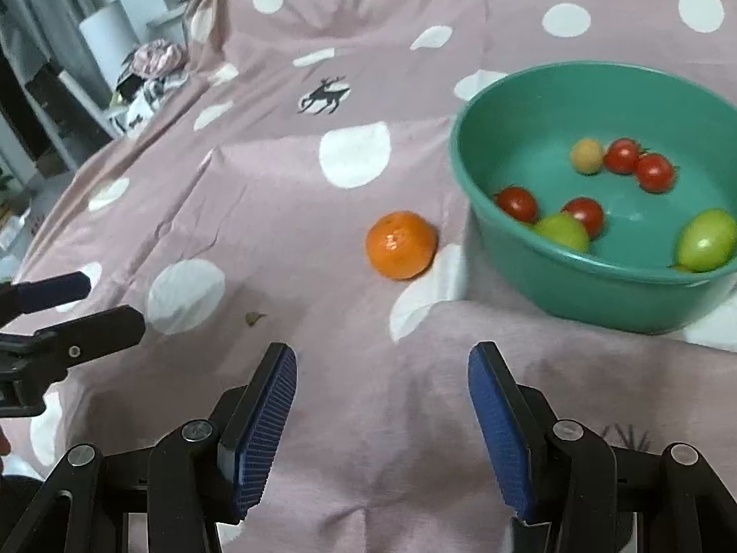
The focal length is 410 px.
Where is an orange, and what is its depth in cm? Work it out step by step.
Location: (400, 244)
Endpoints: (376, 270), (425, 220)
Size in pixels = √((425 − 376)² + (270 − 220)²) = 70 px
True size ≈ 4.3 cm
Depth = focal length × true size / size in pixels = 410 × 4.3 / 70 = 25.2 cm
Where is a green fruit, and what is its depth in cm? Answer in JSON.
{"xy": [563, 229], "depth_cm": 21.5}
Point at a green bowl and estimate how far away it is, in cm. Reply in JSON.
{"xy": [515, 132], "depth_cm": 28.8}
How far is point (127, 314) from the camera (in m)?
0.155
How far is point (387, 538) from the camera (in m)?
0.148
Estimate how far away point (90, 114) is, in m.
1.186
